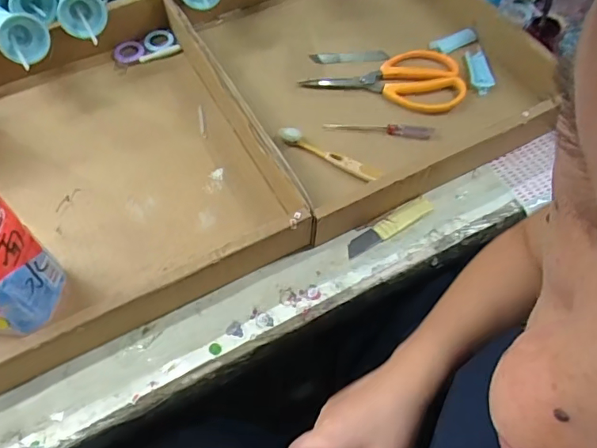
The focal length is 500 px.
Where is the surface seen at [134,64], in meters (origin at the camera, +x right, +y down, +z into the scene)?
(-0.201, -0.196, 0.615)

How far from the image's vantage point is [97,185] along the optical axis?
1.729 feet

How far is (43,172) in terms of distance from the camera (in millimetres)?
533

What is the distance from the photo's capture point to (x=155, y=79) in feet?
1.994

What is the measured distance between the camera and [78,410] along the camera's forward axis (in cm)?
41.6

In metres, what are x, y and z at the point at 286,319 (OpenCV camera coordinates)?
(-0.011, 0.087, 0.458)

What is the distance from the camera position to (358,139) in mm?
558

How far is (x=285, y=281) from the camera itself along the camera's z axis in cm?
47.6

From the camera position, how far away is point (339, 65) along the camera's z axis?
61.1cm

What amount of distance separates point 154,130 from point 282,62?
18.0 centimetres

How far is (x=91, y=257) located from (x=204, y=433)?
0.250 metres

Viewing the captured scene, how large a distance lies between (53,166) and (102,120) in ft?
0.269

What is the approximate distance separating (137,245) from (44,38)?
0.828 feet

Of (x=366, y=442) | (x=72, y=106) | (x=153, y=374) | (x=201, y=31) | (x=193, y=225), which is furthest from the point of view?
(x=201, y=31)

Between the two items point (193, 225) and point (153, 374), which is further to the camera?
point (193, 225)

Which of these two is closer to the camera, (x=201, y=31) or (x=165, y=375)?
(x=165, y=375)

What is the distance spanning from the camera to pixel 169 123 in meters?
0.572

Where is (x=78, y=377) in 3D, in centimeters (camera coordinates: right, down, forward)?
(-18.8, 13.1, 42.8)

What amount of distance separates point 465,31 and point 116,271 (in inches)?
20.72

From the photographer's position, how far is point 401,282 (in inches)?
19.66

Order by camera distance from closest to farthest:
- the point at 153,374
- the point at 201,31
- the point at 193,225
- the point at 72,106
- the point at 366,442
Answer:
the point at 366,442
the point at 153,374
the point at 193,225
the point at 72,106
the point at 201,31

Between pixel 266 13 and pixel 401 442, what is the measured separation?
0.555 metres
